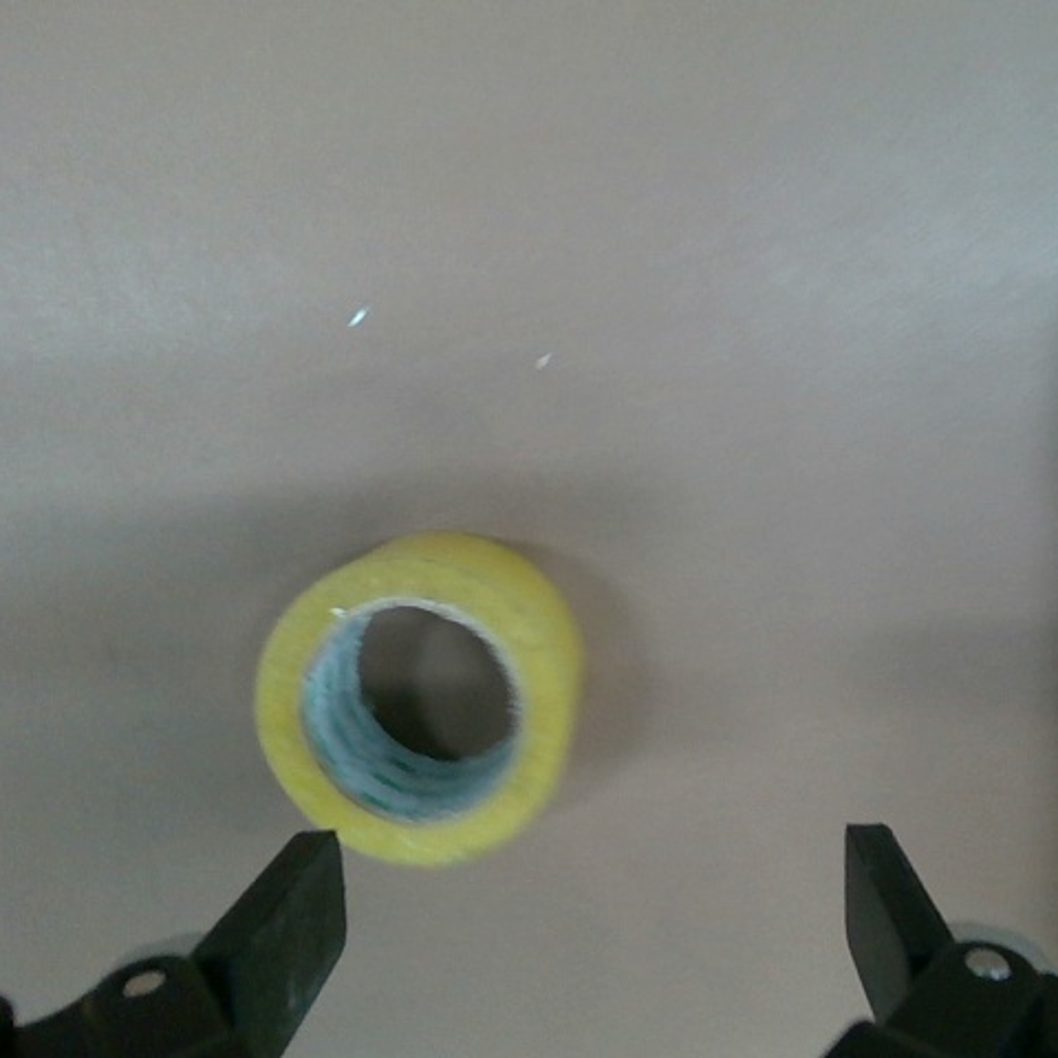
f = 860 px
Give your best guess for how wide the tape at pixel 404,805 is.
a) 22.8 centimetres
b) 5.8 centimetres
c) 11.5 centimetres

c) 11.5 centimetres

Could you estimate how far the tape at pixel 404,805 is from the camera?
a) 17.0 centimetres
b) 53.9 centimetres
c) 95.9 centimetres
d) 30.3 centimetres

d) 30.3 centimetres

